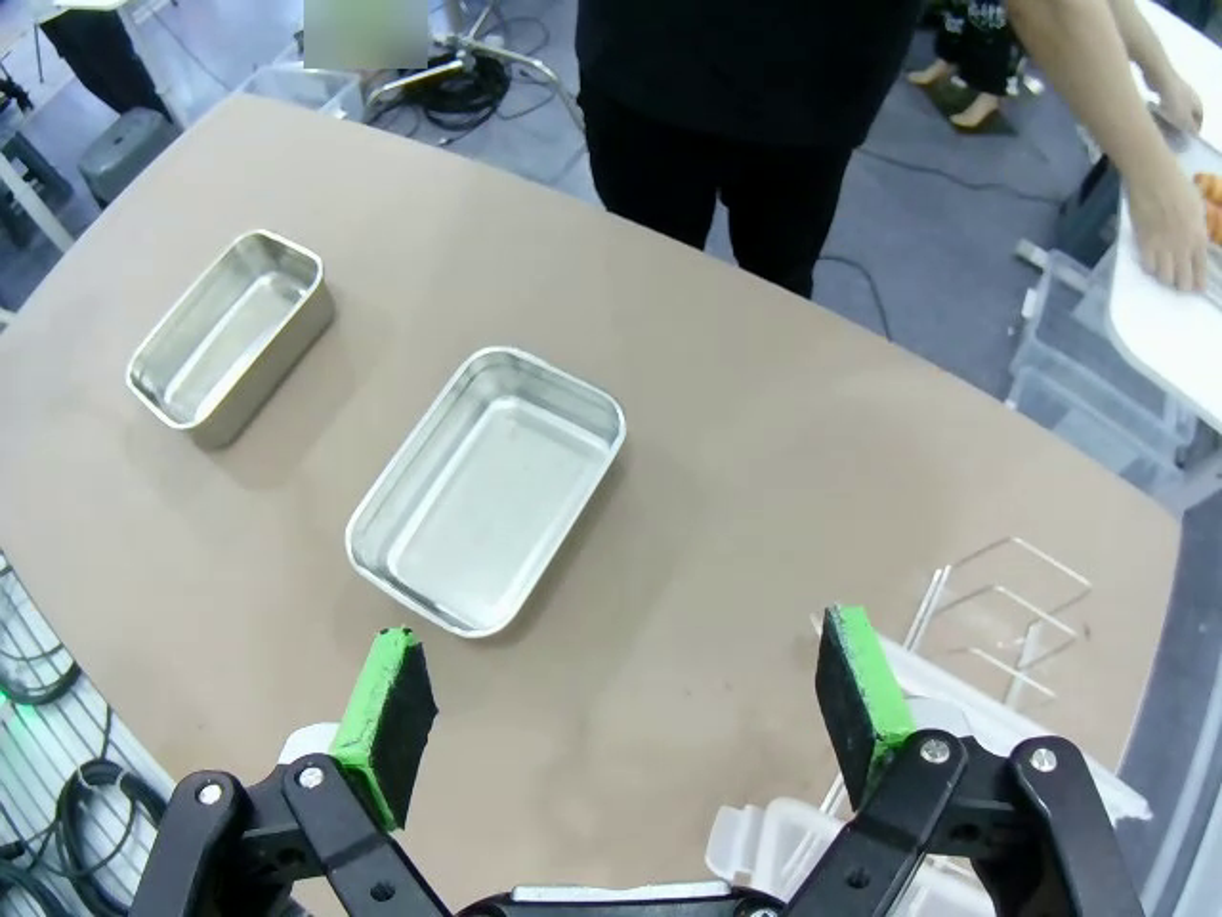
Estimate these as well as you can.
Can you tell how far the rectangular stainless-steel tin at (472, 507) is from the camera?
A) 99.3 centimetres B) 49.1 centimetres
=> B)
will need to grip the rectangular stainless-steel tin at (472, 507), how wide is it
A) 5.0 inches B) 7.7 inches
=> A)
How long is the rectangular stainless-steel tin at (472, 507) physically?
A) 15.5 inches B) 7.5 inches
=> B)
